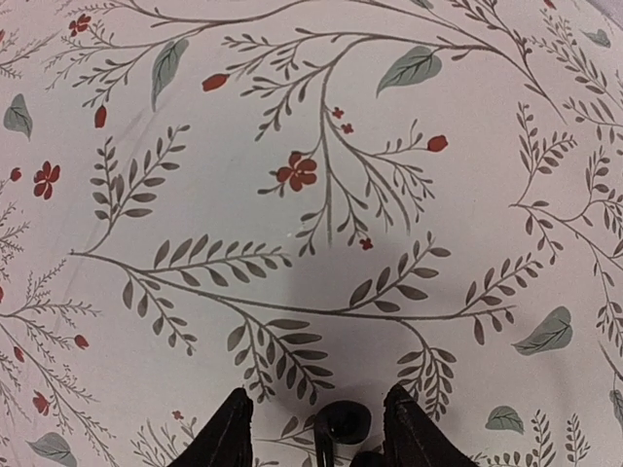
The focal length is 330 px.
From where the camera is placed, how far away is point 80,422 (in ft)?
0.33

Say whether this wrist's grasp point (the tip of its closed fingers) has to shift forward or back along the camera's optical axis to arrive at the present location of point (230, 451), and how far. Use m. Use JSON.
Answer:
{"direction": "back", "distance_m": 0.025}

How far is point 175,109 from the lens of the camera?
11.0 cm

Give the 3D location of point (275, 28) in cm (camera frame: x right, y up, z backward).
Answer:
(-1.4, 7.9, -11.3)

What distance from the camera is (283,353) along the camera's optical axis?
10.4 cm

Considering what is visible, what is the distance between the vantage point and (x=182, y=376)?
0.339 feet

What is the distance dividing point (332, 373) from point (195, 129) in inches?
3.80

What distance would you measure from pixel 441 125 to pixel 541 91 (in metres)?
0.06

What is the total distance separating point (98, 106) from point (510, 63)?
0.17 meters

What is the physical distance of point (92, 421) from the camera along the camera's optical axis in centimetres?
10.1

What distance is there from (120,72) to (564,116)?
0.632 ft

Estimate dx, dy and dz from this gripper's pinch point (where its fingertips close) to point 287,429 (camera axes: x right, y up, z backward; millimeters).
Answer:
(-10, -17, -9)

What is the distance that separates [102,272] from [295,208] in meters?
0.08

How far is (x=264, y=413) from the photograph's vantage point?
103mm

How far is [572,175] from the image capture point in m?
0.11

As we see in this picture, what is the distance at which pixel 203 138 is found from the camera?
0.11 metres

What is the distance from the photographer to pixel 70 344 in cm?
10.3

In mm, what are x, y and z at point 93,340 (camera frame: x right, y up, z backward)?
(-84, -42, -104)

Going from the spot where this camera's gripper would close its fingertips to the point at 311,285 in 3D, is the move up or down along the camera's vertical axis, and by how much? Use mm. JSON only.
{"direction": "up", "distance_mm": 35}

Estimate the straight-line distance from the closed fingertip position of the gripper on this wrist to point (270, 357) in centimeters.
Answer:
2.2

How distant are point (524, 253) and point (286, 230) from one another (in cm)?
8.8

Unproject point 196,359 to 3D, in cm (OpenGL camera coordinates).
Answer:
(-4.0, -4.4, -10.4)
